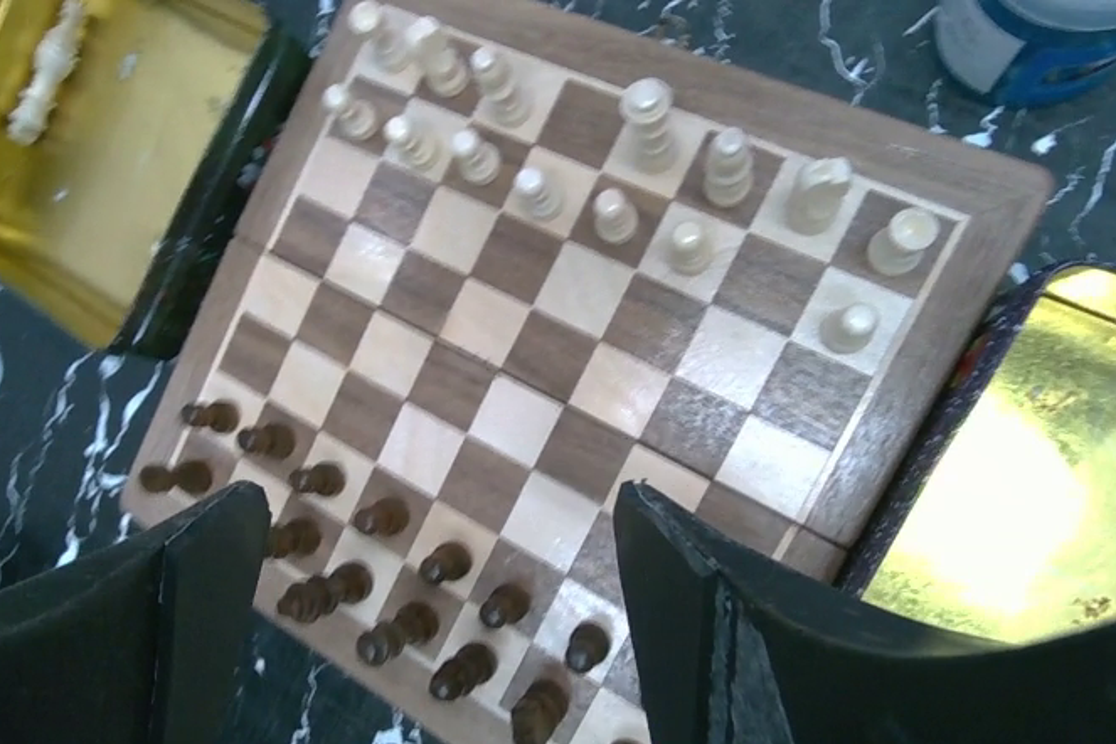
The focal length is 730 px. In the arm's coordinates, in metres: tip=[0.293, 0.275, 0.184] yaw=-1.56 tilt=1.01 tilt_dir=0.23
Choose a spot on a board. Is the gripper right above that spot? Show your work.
Board: pixel (490, 361)
Spot straight below the gripper: (574, 491)
Error right in the image ≈ -0.032 m
Error up in the image ≈ 0.052 m
Image right, in the arm's axes = (cos(yaw), sin(yaw)) = (cos(-1.56), sin(-1.56)) = (0.011, -1.000)
Image up, in the arm's axes = (-sin(yaw), cos(yaw)) = (1.000, 0.011)
Move = error right × image right + error up × image up = -0.032 × (0.011, -1.000) + 0.052 × (1.000, 0.011) = (0.052, 0.033) m
New position = tip + move = (0.293, 0.275) + (0.052, 0.033) = (0.345, 0.308) m
Length of the move = √(0.052² + 0.033²) = 0.062 m
Lined up (within 0.02 m)? 0.062 ≥ 0.02, so no
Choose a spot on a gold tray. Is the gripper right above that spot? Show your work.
Gold tray: pixel (1041, 546)
Spot straight below the gripper: (574, 491)
Error right in the image ≈ 0.159 m
Error up in the image ≈ -0.021 m
Image right, in the arm's axes = (cos(yaw), sin(yaw)) = (cos(-1.56), sin(-1.56)) = (0.011, -1.000)
Image up, in the arm's axes = (-sin(yaw), cos(yaw)) = (1.000, 0.011)
Move = error right × image right + error up × image up = 0.159 × (0.011, -1.000) + (-0.021) × (1.000, 0.011) = (-0.019, -0.159) m
New position = tip + move = (0.293, 0.275) + (-0.019, -0.159) = (0.274, 0.116) m
Length of the move = √((-0.019)² + (-0.159)²) = 0.160 m
Lined up (within 0.02 m)? 0.160 ≥ 0.02, so no
